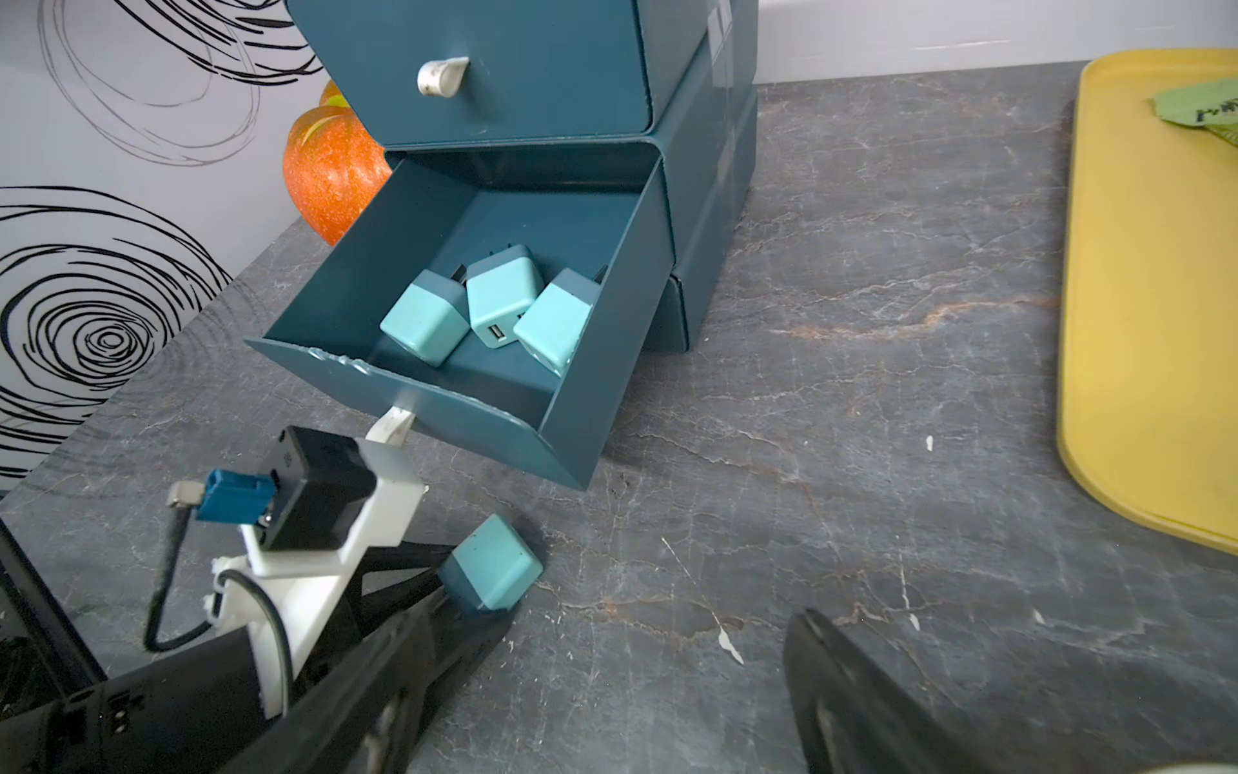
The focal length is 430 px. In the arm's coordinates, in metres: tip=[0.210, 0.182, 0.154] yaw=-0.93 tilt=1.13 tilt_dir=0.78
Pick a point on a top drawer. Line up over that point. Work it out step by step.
Top drawer: pixel (574, 68)
Spot straight below the gripper: (695, 690)
Error right in the picture: about -0.004 m
Error up in the picture: about 0.192 m
Picture right, in the arm's axes = (cos(yaw), sin(yaw)) = (cos(-0.93), sin(-0.93)) = (0.598, -0.802)
Picture up, in the arm's axes = (-sin(yaw), cos(yaw)) = (0.802, 0.598)
Move = error right * picture right + error up * picture up = -0.004 * (0.598, -0.802) + 0.192 * (0.802, 0.598) = (0.152, 0.118) m
New position = tip + move = (0.210, 0.182) + (0.152, 0.118) = (0.362, 0.300) m
Distance to move = sqrt(0.152^2 + 0.118^2) = 0.192 m
Lined up already (within 0.02 m)? 0.192 >= 0.02, so no
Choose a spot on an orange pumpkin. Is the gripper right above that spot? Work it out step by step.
Orange pumpkin: pixel (337, 170)
Spot straight below the gripper: (695, 690)
Error right in the picture: about -0.256 m
Error up in the picture: about 0.352 m
Picture right, in the arm's axes = (cos(yaw), sin(yaw)) = (cos(-0.93), sin(-0.93)) = (0.598, -0.802)
Picture up, in the arm's axes = (-sin(yaw), cos(yaw)) = (0.802, 0.598)
Move = error right * picture right + error up * picture up = -0.256 * (0.598, -0.802) + 0.352 * (0.802, 0.598) = (0.129, 0.416) m
New position = tip + move = (0.210, 0.182) + (0.129, 0.416) = (0.339, 0.598) m
Distance to move = sqrt(0.129^2 + 0.416^2) = 0.436 m
Lined up (within 0.02 m)? 0.436 >= 0.02, so no
